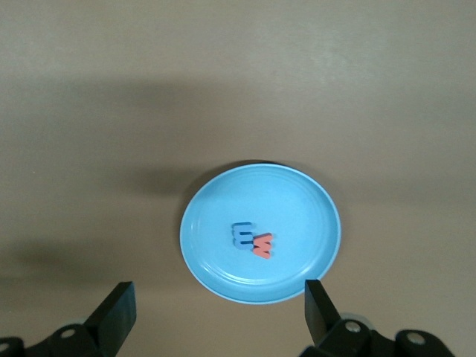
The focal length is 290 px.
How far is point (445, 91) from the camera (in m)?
0.32
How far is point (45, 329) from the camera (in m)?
0.43
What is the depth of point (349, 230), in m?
0.38
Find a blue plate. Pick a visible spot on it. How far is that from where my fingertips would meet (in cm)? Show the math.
Where the fingertips would meet: pixel (220, 284), depth ≈ 16.4 cm
Blue plate: pixel (260, 228), depth ≈ 37.1 cm
Ahead = object depth - fingertip depth = 37.1 - 16.4 = 20.7 cm
Right of the fingertips ≈ 3.8 cm
Down from the fingertips ≈ 0.3 cm
Distance = √(ahead² + right² + down²) = √(20.7² + 3.8² + 0.3²) = 21.0 cm
